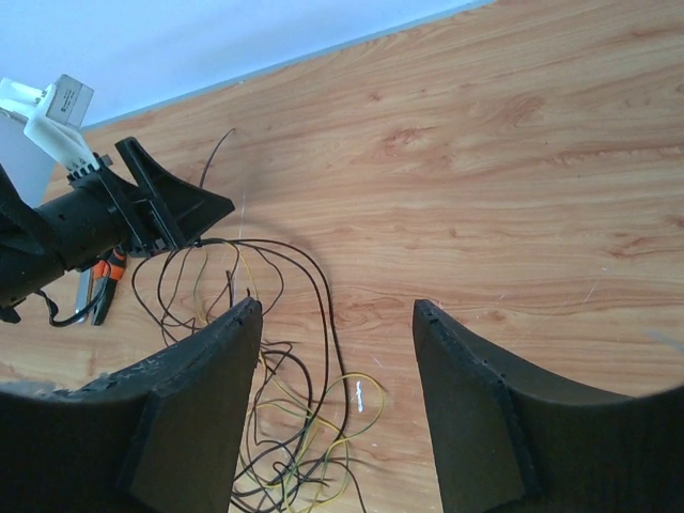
### Which is nearer in depth, pixel (576, 276) or pixel (201, 478)?
A) pixel (201, 478)
B) pixel (576, 276)
A) pixel (201, 478)

### Could you estimate how far pixel (541, 135) is from the camera?
A) 29 inches
B) 57 inches
C) 14 inches
C) 14 inches

### how far is it pixel (387, 399) to pixel (630, 90)
A) 13 inches
B) 4 inches
C) 7 inches
A) 13 inches

### Which is farther away in this picture, pixel (630, 90) or pixel (575, 388)?
A) pixel (575, 388)
B) pixel (630, 90)
B) pixel (630, 90)

### Could you estimate how far pixel (300, 488) is from the camera?
A) 14 inches
B) 7 inches
C) 20 inches
D) 10 inches
A) 14 inches

### Find the depth of pixel (387, 399).
A) 5 inches
B) 9 inches
C) 14 inches
C) 14 inches

